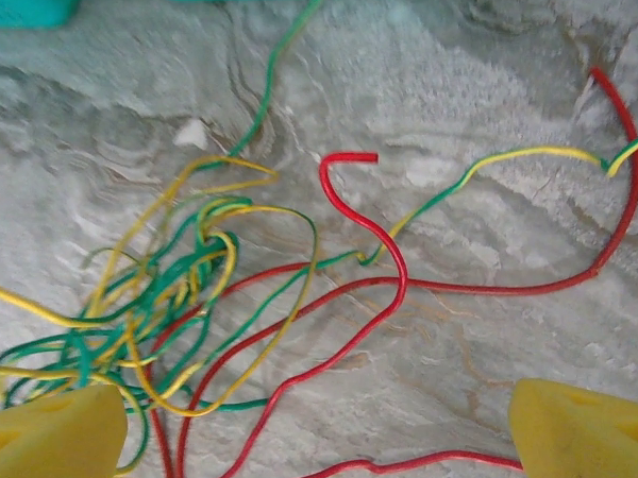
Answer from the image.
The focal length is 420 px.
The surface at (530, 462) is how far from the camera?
Roughly 8.8 cm.
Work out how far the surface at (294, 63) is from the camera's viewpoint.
Roughly 22.7 cm.
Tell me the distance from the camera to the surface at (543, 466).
Roughly 8.3 cm.
